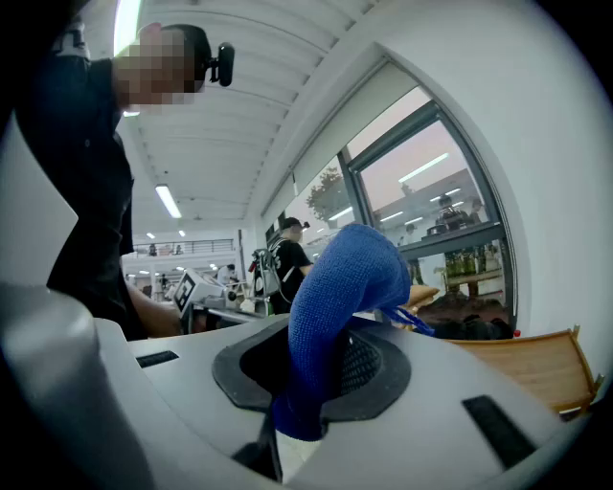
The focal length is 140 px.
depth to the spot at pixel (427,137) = 25.9 in
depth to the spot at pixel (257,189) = 101.6 in
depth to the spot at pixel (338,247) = 3.0 in
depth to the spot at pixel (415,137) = 28.5 in
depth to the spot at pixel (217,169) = 76.3 in
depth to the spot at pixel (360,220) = 43.4 in
